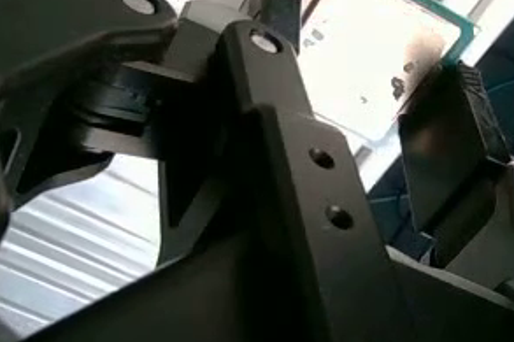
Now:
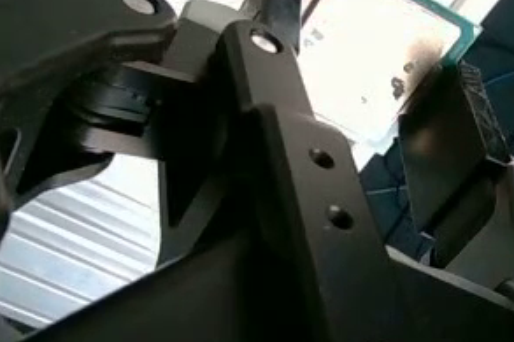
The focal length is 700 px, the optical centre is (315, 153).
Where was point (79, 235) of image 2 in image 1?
[66, 265]
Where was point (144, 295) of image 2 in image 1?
on the gripper
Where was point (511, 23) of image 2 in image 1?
out of view
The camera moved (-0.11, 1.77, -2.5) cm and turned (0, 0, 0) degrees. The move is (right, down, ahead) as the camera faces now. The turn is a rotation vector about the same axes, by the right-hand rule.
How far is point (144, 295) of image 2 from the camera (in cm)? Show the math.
Match in image 1: it moves with the camera, so can't triangulate
Estimated depth ≈ 7.1 cm
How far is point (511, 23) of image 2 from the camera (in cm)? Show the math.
Match in image 1: out of view, so can't triangulate
Estimated depth ≈ 130.8 cm
